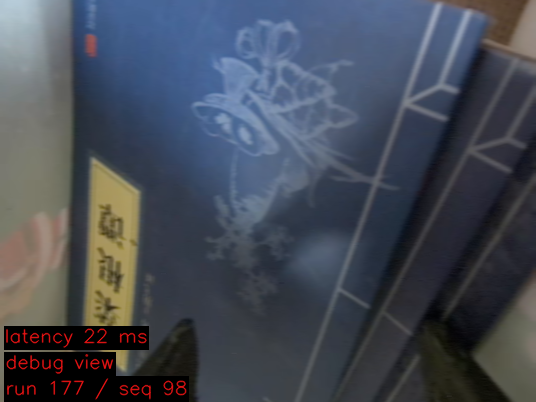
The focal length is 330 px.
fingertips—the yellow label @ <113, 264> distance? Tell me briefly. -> Approximately 10.2 centimeters.
